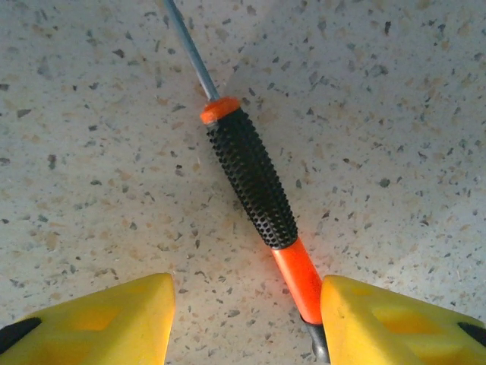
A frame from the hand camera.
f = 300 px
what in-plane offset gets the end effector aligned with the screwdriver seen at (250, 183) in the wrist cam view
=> Right: 1 mm, up: 35 mm
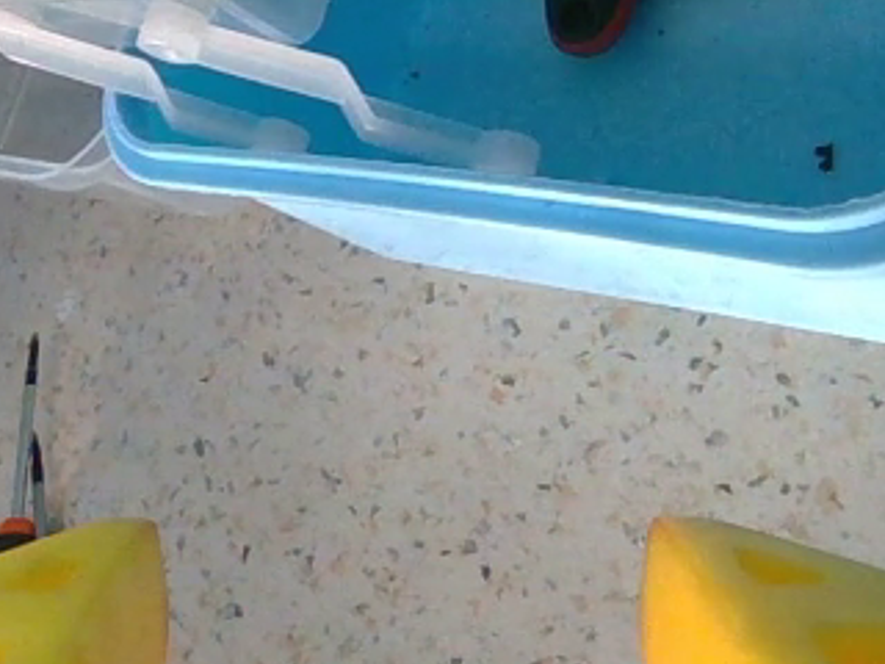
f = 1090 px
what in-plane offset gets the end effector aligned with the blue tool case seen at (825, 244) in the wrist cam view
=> Right: 44 mm, up: 17 mm
